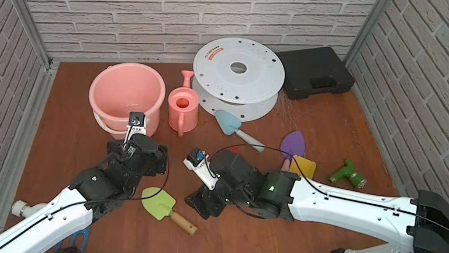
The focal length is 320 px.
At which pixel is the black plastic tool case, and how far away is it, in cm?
(309, 72), 108.1 cm
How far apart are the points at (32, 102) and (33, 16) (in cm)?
30.5
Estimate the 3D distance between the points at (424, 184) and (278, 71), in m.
0.514
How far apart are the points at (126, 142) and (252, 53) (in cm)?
69.2
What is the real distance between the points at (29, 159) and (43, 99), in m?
0.244
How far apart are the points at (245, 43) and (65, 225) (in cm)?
87.3
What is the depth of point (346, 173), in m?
0.923
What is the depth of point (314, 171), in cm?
92.7
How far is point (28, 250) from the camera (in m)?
0.451
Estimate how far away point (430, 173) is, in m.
0.854
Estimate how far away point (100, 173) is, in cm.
58.1
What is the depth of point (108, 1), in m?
1.071
